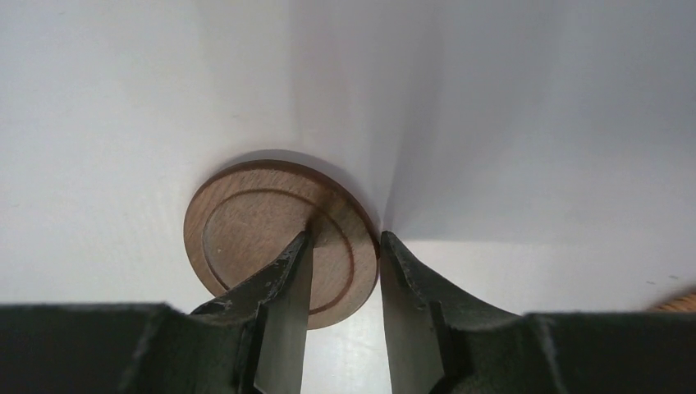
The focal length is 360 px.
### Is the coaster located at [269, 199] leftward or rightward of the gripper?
Left

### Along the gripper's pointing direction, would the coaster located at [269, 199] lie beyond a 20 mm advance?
No

